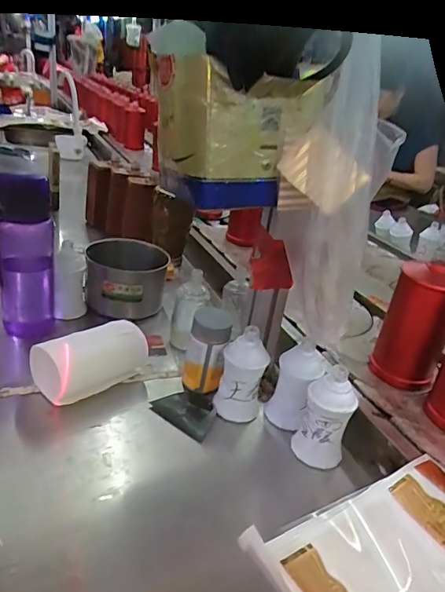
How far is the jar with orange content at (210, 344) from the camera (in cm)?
58.4
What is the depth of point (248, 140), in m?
0.412
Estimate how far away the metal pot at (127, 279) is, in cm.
77.6
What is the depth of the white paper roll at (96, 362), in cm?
57.7
